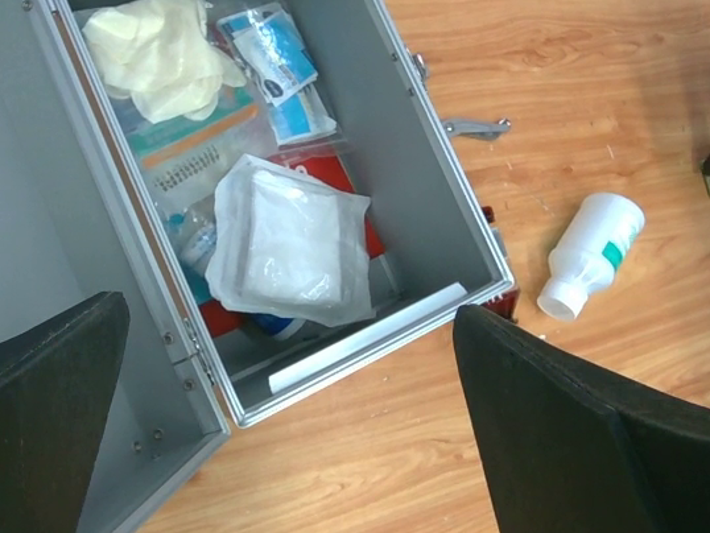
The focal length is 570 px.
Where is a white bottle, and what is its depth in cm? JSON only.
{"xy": [590, 253], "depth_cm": 40.5}
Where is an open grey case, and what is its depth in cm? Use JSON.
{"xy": [392, 141], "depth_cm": 33.8}
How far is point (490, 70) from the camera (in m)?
0.462
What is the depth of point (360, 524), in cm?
36.6
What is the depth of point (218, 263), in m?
0.313
